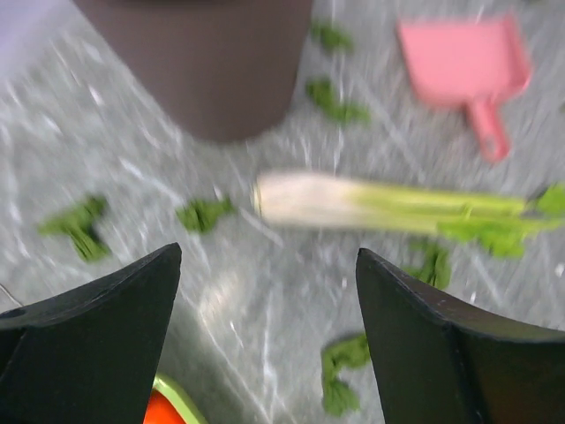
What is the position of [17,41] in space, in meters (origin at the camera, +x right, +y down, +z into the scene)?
(-0.317, -0.207, 0.411)

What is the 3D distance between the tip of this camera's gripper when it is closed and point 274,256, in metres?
0.229

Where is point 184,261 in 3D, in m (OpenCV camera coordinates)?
(-0.105, 0.051, 0.373)

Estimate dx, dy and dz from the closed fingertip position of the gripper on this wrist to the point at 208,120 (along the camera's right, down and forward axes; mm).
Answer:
(-61, -104, 170)

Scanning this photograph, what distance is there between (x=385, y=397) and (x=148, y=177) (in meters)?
0.349

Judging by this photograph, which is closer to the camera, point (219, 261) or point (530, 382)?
point (530, 382)

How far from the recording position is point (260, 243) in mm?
379

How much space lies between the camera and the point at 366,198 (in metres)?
0.358

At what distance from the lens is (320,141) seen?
1.315 feet

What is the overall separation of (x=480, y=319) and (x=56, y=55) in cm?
50.6

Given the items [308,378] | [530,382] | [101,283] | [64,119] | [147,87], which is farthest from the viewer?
[64,119]

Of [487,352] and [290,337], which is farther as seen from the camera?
[290,337]

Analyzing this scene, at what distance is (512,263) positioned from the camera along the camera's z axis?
38.3 centimetres

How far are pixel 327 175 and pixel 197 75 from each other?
0.168m

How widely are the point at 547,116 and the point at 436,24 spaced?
0.578 ft

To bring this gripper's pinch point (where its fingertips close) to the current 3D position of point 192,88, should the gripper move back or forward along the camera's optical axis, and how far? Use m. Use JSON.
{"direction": "forward", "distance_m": 0.106}

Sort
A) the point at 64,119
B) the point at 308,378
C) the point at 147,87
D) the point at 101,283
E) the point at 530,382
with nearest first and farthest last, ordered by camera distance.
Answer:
1. the point at 530,382
2. the point at 101,283
3. the point at 147,87
4. the point at 308,378
5. the point at 64,119

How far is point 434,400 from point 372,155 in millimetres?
351

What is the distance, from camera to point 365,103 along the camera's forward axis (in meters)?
0.411

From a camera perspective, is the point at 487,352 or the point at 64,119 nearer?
the point at 487,352

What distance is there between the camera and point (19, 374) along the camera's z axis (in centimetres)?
6.2

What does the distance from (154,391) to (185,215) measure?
0.169 metres

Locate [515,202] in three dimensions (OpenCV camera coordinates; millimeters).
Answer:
(254, -13, 371)

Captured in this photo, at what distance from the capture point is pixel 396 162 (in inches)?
15.71

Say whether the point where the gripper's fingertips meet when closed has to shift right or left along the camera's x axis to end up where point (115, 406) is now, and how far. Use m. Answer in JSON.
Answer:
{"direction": "left", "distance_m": 0.040}

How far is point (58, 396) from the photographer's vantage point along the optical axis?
0.073m

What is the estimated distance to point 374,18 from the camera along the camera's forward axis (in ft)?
1.414
